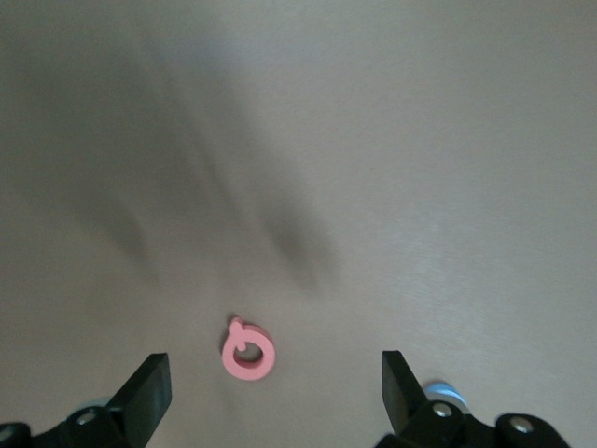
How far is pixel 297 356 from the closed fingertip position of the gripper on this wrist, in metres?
0.07

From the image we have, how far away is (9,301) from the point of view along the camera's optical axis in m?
0.22

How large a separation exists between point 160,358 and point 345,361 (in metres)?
0.12

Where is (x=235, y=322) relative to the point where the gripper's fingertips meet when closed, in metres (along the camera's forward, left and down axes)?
(0.053, 0.028, -0.001)

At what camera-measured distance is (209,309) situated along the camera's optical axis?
0.22m

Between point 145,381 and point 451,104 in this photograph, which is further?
point 451,104

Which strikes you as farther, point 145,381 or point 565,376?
point 565,376

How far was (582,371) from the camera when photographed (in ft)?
0.75

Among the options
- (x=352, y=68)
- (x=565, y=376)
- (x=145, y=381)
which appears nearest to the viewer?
(x=145, y=381)

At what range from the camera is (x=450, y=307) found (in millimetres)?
222

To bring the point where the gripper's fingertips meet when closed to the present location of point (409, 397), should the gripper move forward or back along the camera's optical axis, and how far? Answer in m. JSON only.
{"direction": "back", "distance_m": 0.050}

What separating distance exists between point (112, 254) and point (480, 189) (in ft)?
0.74

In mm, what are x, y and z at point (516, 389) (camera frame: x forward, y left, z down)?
(229, -138, 105)

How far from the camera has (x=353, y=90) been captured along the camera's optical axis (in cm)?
20.6

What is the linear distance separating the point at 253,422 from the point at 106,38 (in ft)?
0.81

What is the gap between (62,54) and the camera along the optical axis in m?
0.20

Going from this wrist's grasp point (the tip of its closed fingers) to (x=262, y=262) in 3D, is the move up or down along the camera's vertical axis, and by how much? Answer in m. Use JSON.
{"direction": "up", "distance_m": 0.037}

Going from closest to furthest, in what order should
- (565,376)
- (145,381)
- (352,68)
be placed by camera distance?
(145,381)
(352,68)
(565,376)

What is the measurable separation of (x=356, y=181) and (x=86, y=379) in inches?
8.33

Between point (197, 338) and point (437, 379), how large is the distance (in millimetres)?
154

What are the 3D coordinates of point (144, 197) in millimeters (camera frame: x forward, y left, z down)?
(214, 93, -17)

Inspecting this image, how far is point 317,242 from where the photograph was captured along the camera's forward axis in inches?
8.54

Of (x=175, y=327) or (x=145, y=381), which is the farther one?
(x=175, y=327)

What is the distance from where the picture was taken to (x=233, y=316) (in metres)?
0.22

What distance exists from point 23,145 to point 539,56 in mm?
304

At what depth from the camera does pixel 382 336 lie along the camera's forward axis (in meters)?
0.22

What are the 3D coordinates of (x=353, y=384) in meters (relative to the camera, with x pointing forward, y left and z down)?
(0.228, -0.033, 0.101)
